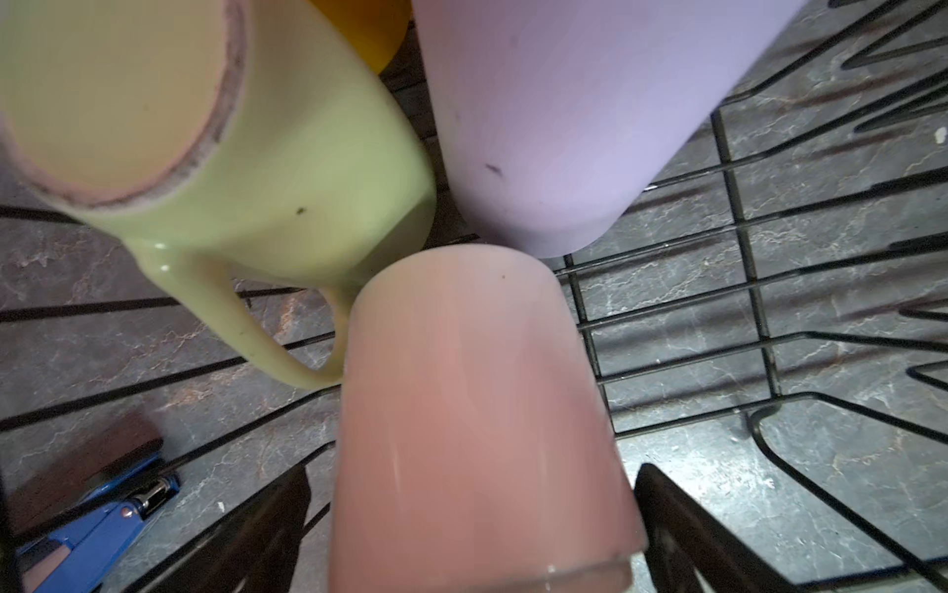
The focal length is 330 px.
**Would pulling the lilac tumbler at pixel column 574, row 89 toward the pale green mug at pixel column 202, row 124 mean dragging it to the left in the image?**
yes

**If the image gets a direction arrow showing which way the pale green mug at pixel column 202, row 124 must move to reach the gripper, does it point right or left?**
right

